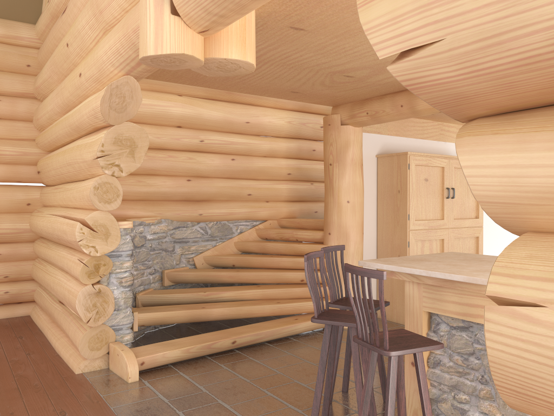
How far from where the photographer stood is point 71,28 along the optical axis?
5.00m

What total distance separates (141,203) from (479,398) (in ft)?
15.5

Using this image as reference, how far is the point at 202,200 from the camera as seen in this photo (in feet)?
22.8

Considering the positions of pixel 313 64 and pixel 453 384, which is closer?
pixel 453 384

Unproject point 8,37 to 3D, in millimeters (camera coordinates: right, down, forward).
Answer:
(-3926, -2495, 7012)

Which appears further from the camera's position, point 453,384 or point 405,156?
point 405,156

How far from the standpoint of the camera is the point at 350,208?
259 inches

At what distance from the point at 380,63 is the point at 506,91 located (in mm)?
3612

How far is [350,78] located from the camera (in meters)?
5.15

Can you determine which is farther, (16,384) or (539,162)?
(16,384)

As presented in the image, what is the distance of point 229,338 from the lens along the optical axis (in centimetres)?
534

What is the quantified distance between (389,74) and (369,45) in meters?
0.99

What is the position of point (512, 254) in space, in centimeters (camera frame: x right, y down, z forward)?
(57, 11, 117)

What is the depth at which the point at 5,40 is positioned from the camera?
7030 millimetres

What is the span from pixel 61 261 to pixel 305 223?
338 cm

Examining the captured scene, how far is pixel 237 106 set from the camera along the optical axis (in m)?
7.16

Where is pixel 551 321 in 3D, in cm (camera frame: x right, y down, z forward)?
(58, 24, 101)

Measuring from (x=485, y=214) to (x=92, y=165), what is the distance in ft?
22.5

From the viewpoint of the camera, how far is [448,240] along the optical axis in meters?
7.13

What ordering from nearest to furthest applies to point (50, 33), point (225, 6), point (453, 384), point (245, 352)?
1. point (225, 6)
2. point (453, 384)
3. point (245, 352)
4. point (50, 33)

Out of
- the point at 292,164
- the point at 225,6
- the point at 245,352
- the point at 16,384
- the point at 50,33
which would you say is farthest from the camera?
the point at 292,164

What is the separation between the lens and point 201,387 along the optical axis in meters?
4.43

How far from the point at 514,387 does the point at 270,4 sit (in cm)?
283
